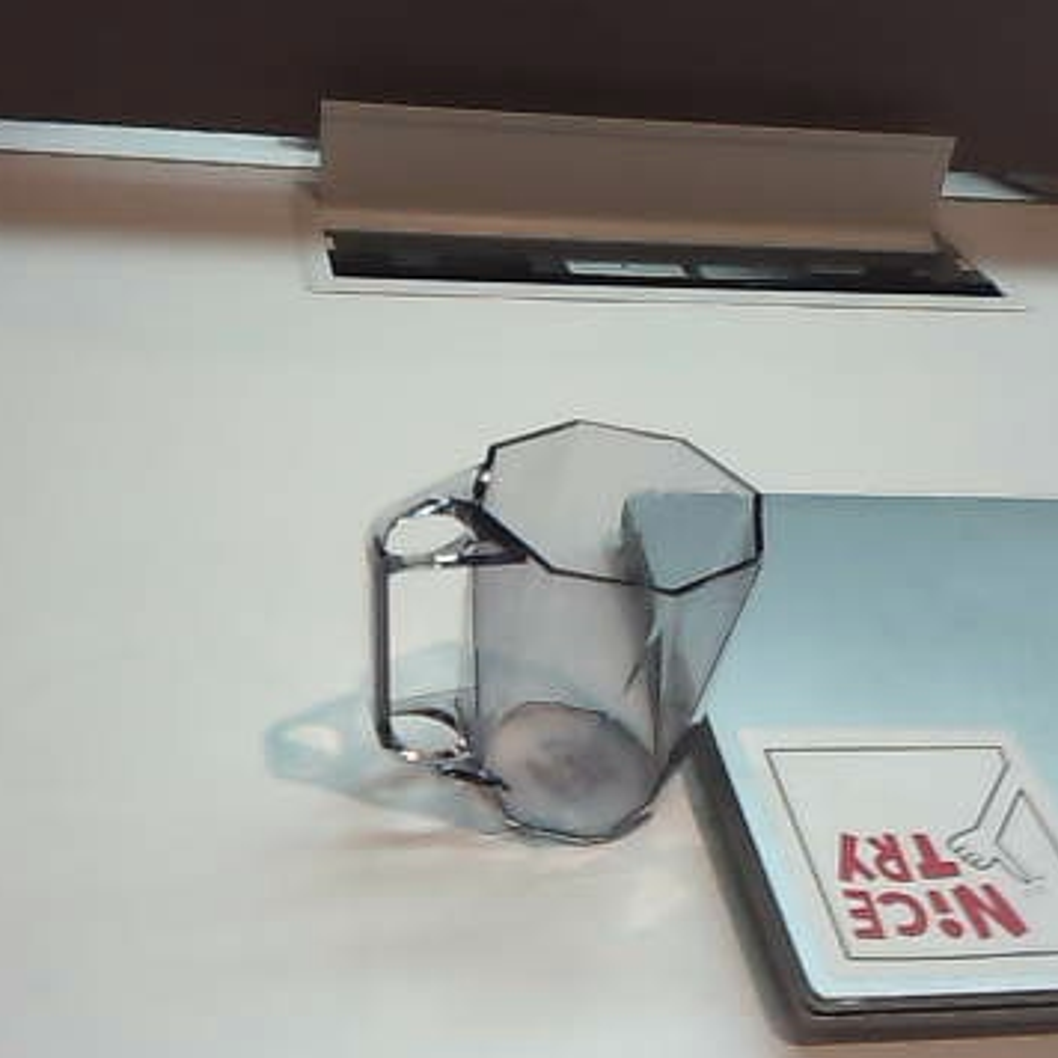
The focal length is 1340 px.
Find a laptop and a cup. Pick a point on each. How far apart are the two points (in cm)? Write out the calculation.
Laptop: at (1053, 765), depth ≈ 41.9 cm
Cup: at (604, 542), depth ≈ 39.6 cm
Difference in the image plane ≈ 15.6 cm
Depth difference = 41.9 - 39.6 = 2.3 cm
Distance = sqrt(difference in the image plane^2 + depth difference^2) = sqrt(15.6^2 + 2.3^2) = 15.8 cm
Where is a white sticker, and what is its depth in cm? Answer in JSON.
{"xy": [940, 854], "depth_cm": 38.4}
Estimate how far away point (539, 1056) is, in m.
0.34
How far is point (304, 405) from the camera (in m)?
0.57
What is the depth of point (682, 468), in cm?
38.2
